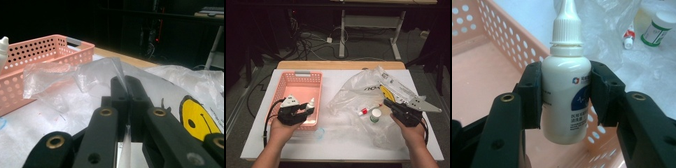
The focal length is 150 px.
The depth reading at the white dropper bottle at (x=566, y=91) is 4 in.
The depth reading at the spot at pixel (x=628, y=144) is 3 in.
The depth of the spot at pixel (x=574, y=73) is 4 in.
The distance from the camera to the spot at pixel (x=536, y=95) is 3 in.
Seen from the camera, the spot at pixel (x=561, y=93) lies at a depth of 4 in.
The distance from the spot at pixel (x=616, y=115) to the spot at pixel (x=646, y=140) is 1 in.
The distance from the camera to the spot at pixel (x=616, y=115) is 3 in.
